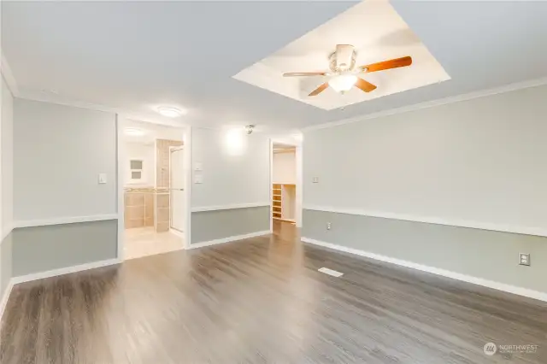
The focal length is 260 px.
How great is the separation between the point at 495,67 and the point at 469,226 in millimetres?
1770

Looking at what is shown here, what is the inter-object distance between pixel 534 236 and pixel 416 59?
2216 mm

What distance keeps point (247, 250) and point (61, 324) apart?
2.64 metres

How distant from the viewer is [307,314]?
2.36 metres

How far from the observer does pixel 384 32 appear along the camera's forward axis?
7.41ft

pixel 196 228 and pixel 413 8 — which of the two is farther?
pixel 196 228

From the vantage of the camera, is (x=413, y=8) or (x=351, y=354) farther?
(x=351, y=354)

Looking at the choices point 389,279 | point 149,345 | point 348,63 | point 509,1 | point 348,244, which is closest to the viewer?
point 509,1

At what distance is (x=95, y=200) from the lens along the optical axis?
3568 mm

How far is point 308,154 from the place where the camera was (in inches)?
197

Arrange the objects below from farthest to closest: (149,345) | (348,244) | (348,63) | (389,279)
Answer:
(348,244), (389,279), (348,63), (149,345)

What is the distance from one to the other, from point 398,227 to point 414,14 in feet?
9.46

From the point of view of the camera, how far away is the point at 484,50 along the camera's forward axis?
80.7 inches

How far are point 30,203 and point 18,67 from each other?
1.61 m

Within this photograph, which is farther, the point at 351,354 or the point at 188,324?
the point at 188,324

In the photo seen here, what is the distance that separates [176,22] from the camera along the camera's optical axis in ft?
5.49

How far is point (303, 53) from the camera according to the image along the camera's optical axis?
266 cm

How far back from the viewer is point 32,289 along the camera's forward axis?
284 cm

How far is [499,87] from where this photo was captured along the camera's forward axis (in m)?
2.84

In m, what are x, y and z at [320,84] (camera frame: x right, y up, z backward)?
(0.62, 1.30, -3.41)

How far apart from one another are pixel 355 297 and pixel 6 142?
3.85m

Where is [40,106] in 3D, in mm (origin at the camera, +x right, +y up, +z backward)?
(-2833, 920, -3127)

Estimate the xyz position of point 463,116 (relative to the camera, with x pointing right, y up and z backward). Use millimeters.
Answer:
(2313, 795, -3127)
